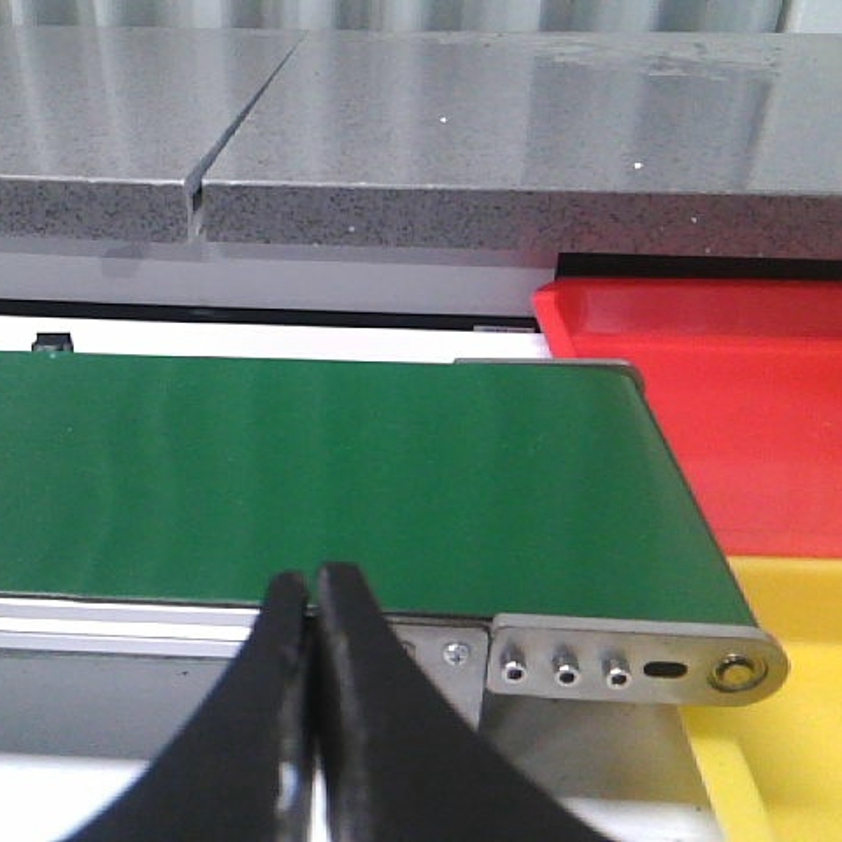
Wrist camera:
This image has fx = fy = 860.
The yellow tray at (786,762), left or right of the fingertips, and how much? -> right 152 millimeters
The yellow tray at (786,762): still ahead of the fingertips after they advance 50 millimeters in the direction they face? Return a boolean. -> true
